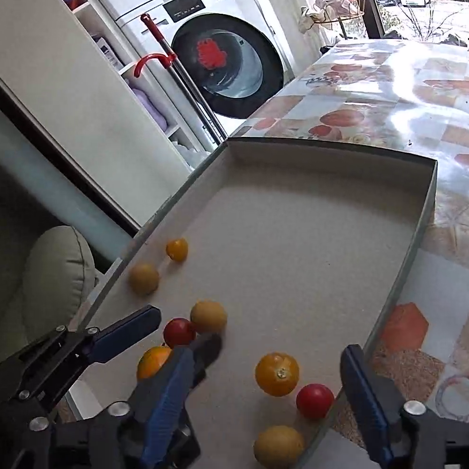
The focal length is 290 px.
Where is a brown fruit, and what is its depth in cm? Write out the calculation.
Position in the image: (144, 277)
Edges: (134, 265), (152, 292)
Apparent span = √((152 - 134)² + (292 - 265)²) = 32 px
True span ≈ 2.8 cm
Distance from the camera = focal length × true span / apparent span = 290 × 2.8 / 32 = 25.4 cm
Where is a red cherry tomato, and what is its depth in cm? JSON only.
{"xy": [313, 399], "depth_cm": 13.7}
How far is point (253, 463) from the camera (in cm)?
14.7
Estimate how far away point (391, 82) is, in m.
0.294
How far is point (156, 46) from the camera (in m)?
0.843
